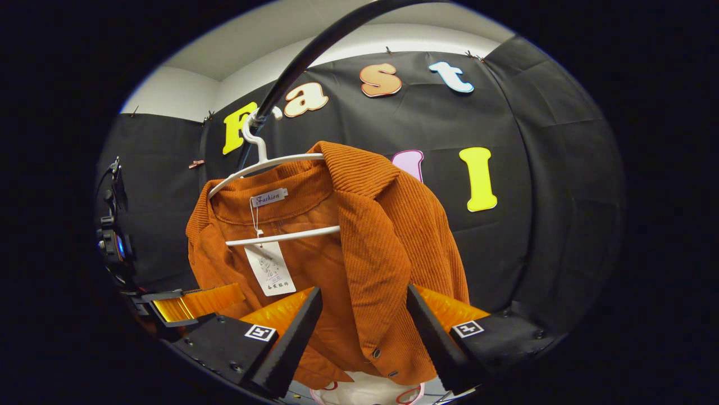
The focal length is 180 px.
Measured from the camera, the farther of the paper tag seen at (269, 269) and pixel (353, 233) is the paper tag seen at (269, 269).
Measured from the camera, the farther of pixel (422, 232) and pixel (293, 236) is pixel (293, 236).
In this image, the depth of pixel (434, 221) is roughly 7 in.
